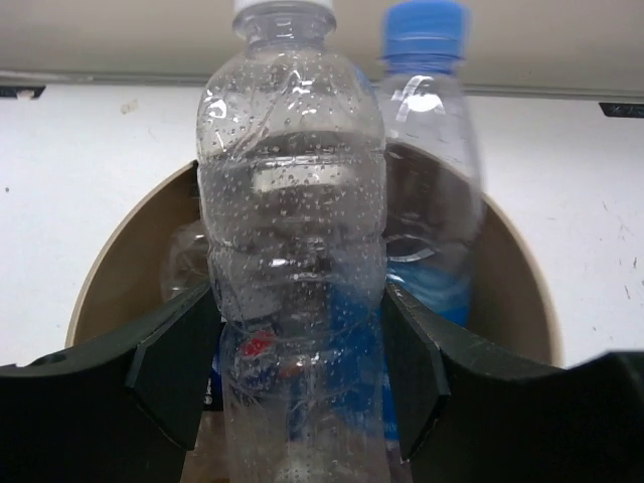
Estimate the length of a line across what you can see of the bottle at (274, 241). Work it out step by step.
Actual size ~ 5.8 cm
Edges: (209, 241), (382, 241)
Size in the image = 382 - 209 = 173 px
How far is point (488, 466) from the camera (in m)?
0.062
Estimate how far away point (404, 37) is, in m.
0.153
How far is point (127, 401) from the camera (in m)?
0.075
